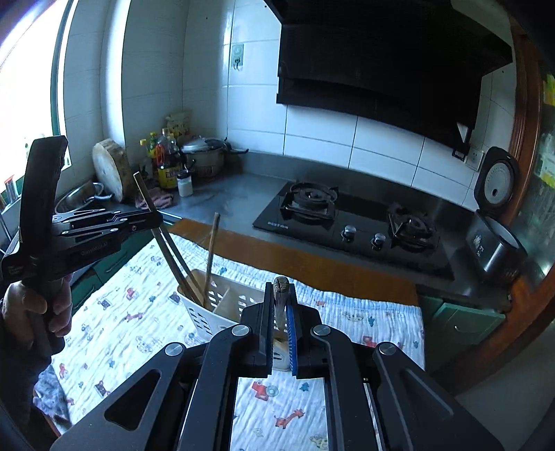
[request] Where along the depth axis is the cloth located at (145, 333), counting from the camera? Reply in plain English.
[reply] The depth of the cloth located at (145, 333) is 0.351 m.
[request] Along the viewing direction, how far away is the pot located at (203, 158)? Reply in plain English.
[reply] The pot located at (203, 158) lies at roughly 0.935 m from the camera.
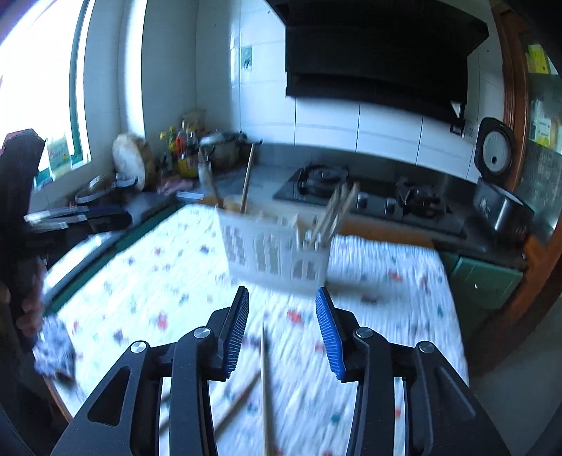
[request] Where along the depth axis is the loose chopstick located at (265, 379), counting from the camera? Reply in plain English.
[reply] The depth of the loose chopstick located at (265, 379) is 0.245 m.
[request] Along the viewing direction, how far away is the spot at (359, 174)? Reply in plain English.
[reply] The spot at (359, 174) lies at roughly 1.032 m from the camera.
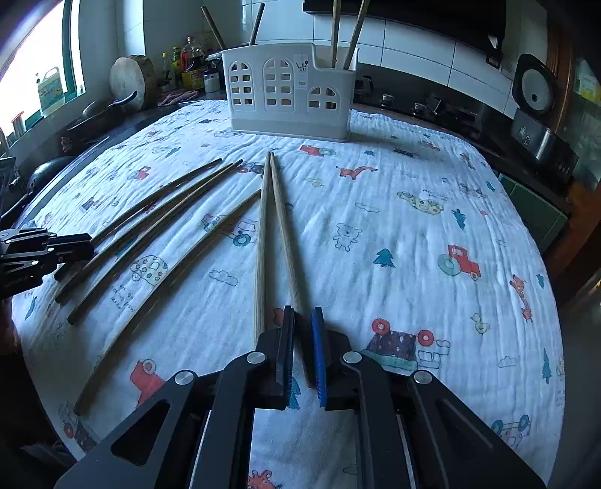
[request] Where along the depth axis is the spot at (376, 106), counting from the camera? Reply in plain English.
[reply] The depth of the spot at (376, 106) is 0.565 m.
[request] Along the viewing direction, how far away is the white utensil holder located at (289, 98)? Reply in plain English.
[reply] The white utensil holder located at (289, 98) lies at roughly 0.262 m from the camera.
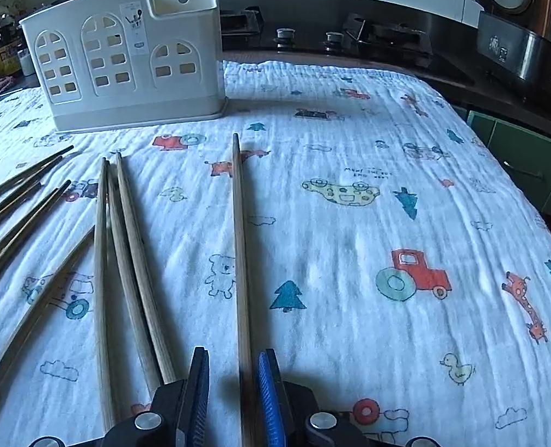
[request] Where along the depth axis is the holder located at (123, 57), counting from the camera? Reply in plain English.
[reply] The depth of the holder located at (123, 57) is 0.256 m.
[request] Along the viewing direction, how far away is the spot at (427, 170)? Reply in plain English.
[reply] The spot at (427, 170) lies at roughly 0.254 m from the camera.
